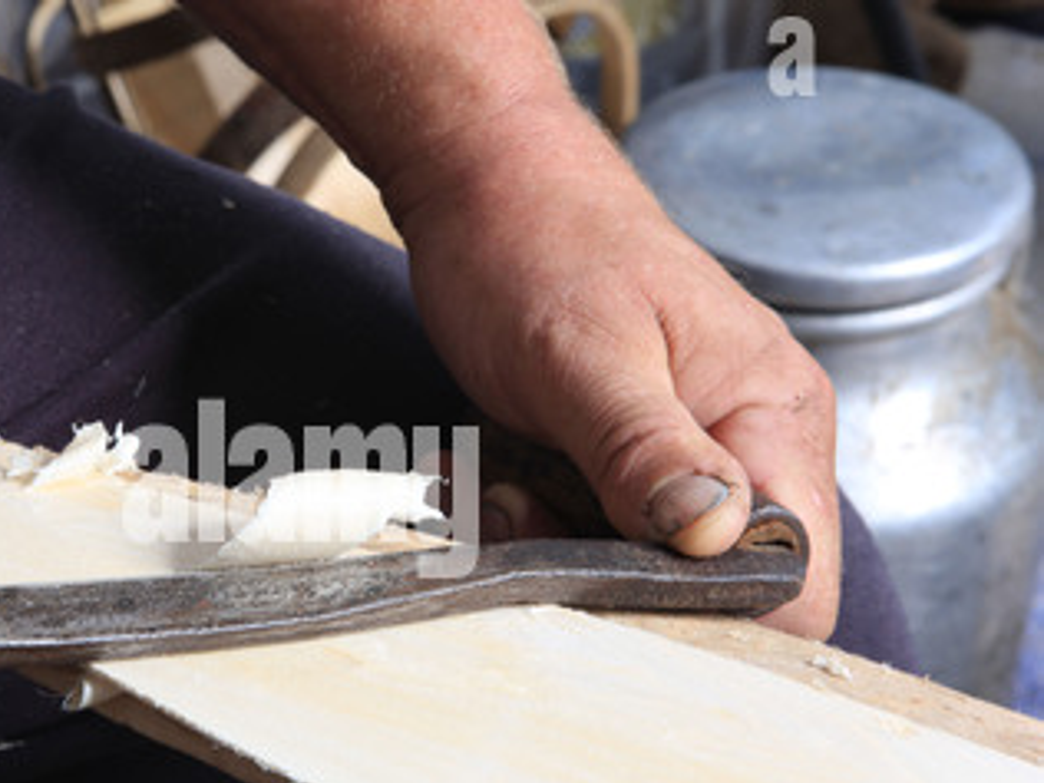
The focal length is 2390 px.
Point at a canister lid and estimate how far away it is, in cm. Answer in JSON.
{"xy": [837, 186], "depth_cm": 122.3}
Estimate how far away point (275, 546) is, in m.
0.743
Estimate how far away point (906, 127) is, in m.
1.277
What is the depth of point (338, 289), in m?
0.920
